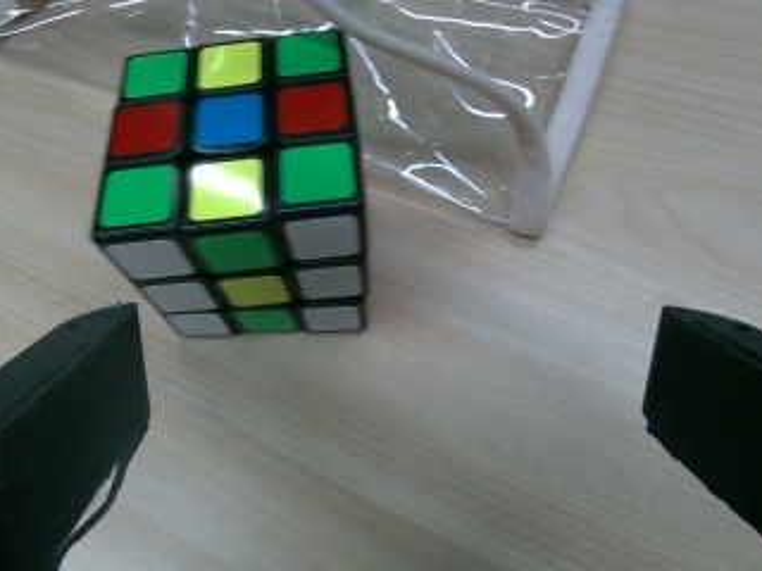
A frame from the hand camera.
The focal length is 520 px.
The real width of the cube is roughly 0.05m.
